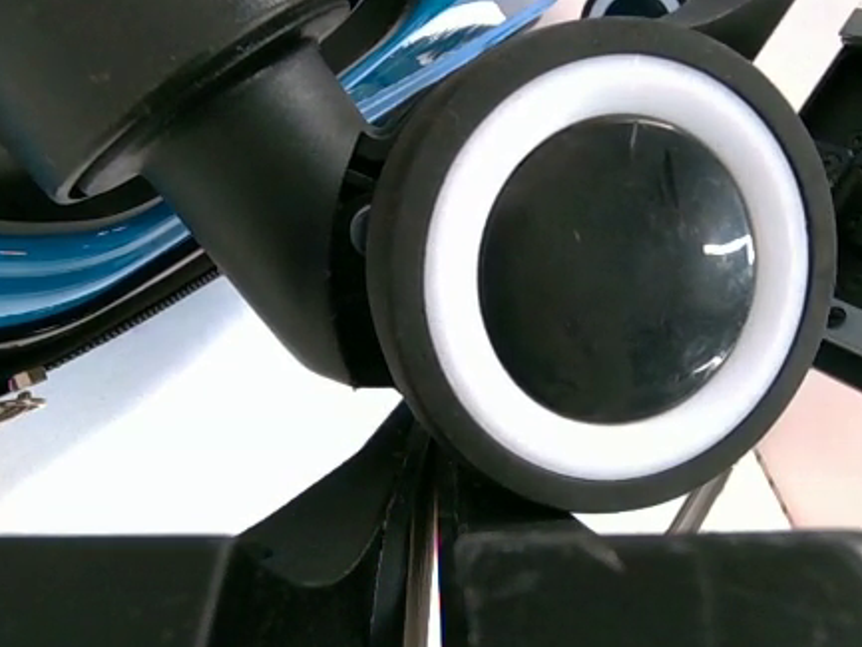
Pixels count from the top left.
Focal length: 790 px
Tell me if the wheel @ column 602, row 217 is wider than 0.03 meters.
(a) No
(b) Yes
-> (b)
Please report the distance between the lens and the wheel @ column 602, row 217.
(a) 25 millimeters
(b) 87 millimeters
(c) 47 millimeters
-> (b)
